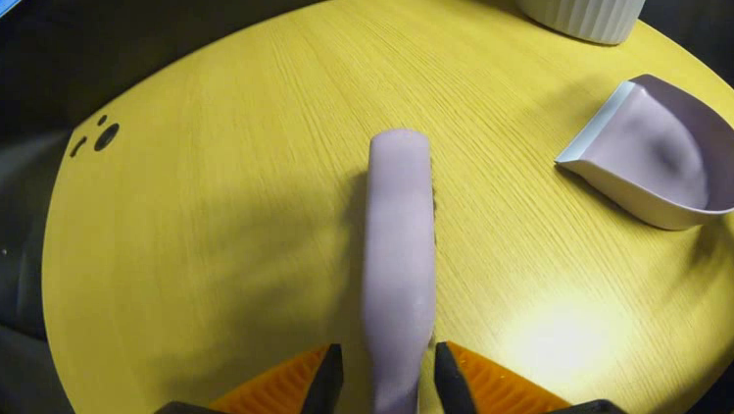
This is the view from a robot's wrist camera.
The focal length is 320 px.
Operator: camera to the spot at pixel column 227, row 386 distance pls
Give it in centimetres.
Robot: 16.6cm
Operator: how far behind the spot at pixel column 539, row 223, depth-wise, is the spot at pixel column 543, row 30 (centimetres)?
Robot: 10.2cm
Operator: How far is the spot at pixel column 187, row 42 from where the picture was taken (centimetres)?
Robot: 34.8cm
